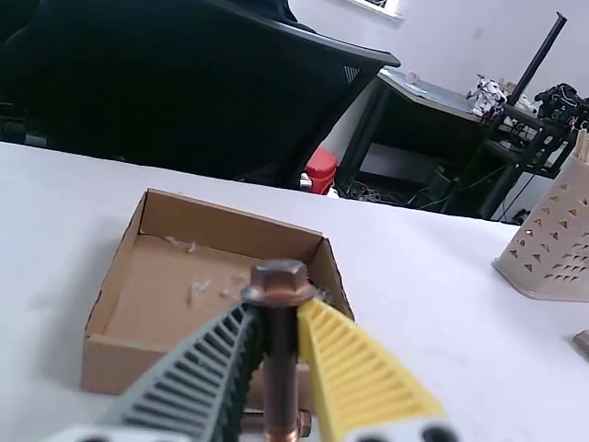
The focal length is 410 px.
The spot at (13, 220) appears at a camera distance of 33.4 cm.
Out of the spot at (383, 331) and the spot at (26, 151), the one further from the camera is the spot at (26, 151).
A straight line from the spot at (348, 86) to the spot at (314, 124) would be 8.6 cm long.
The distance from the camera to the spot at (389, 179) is 225.6 cm.
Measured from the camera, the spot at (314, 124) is 70.6 cm away.
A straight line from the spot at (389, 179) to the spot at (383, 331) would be 197.0 cm long.
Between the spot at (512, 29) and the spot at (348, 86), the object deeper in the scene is the spot at (512, 29).
